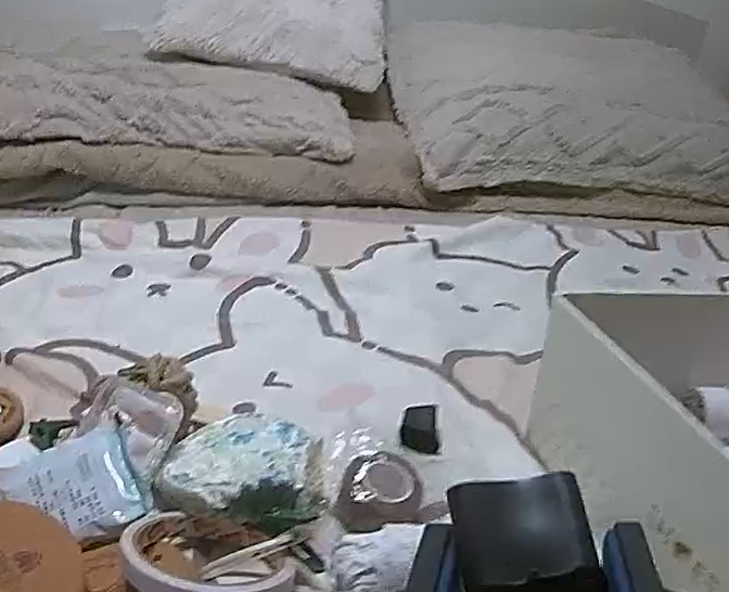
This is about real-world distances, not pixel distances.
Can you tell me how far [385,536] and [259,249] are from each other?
17.93 inches

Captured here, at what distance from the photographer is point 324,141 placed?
91.3 centimetres

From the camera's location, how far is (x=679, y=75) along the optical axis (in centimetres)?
115.1

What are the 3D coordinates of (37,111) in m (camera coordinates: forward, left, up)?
(0.792, 0.447, 0.250)

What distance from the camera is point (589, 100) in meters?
1.03

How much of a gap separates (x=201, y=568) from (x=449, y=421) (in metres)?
0.22

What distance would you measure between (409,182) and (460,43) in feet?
1.13

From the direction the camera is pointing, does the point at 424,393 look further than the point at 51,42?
No

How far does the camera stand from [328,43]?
1.00 m

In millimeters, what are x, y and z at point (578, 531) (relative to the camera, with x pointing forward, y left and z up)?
(99, -34, -38)

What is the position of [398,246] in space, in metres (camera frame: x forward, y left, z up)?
(0.766, -0.038, 0.056)

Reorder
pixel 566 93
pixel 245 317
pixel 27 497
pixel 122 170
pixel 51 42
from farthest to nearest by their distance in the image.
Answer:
pixel 566 93 → pixel 51 42 → pixel 122 170 → pixel 245 317 → pixel 27 497

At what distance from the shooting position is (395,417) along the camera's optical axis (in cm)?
46.9

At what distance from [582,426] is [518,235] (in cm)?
47.1

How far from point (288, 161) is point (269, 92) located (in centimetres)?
13.4

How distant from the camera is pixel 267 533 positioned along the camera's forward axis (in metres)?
0.33

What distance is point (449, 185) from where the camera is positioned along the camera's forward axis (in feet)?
3.09

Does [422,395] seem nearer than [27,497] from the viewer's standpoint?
No

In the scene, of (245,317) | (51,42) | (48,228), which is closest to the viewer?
(245,317)

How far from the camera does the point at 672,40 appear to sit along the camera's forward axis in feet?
4.51

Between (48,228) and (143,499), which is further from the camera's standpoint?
(48,228)

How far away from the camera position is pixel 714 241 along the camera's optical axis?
2.962 feet

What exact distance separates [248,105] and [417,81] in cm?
30.8
